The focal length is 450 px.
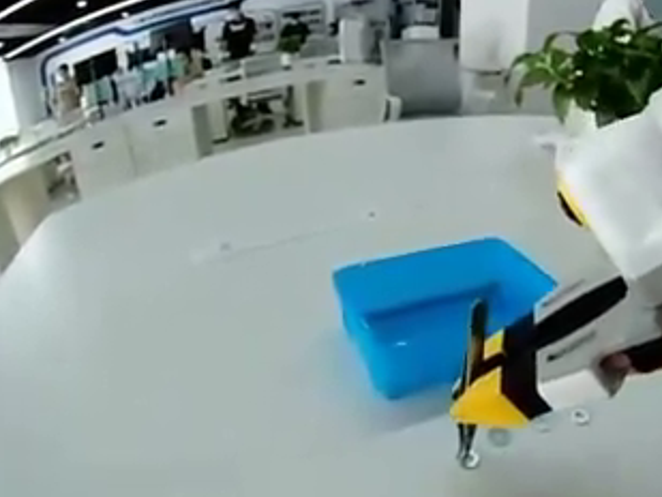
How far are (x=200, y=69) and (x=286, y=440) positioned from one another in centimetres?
486.4

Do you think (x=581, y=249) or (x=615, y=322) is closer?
(x=615, y=322)

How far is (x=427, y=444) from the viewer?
0.918ft

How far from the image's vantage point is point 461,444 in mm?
267

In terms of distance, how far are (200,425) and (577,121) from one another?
2.682ft

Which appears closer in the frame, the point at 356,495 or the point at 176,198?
the point at 356,495

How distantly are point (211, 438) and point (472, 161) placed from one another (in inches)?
26.60

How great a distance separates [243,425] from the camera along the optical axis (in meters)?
0.322

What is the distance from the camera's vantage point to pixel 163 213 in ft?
2.535

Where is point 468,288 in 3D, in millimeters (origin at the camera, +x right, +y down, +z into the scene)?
(133, 37, 425)

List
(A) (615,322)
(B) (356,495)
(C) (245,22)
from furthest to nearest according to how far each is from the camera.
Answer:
(C) (245,22)
(B) (356,495)
(A) (615,322)

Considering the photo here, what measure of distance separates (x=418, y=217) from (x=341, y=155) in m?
0.350

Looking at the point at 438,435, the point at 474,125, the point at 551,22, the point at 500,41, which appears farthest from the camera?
the point at 500,41

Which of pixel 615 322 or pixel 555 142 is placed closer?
pixel 615 322

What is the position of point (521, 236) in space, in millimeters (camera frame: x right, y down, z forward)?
(233, -21, 527)

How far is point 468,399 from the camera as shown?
22.3 centimetres

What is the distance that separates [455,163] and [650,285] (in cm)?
68.1

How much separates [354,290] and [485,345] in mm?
166

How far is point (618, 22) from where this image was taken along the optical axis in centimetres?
60.0

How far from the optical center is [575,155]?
0.535 feet

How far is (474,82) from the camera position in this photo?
2521mm

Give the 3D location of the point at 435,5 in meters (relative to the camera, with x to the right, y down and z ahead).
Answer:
(1.073, -3.135, 5.031)

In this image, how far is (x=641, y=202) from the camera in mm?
137
